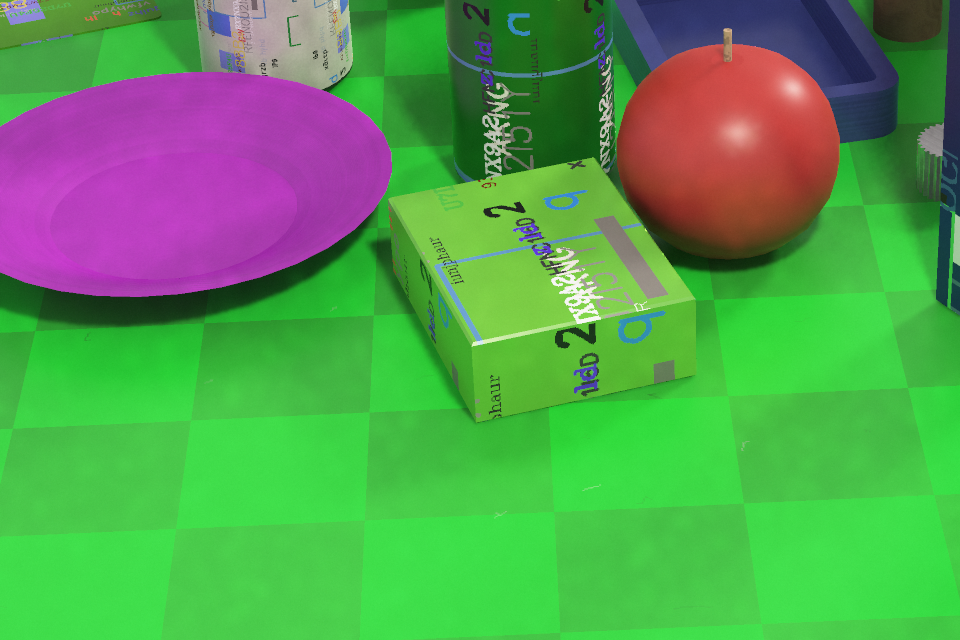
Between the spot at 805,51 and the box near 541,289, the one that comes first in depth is the box near 541,289.
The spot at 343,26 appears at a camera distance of 0.962m.
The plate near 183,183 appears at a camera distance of 0.914m.
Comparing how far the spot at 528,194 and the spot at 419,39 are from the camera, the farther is the spot at 419,39.
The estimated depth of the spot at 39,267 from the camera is 0.857m.
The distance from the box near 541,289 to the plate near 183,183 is 0.163m.
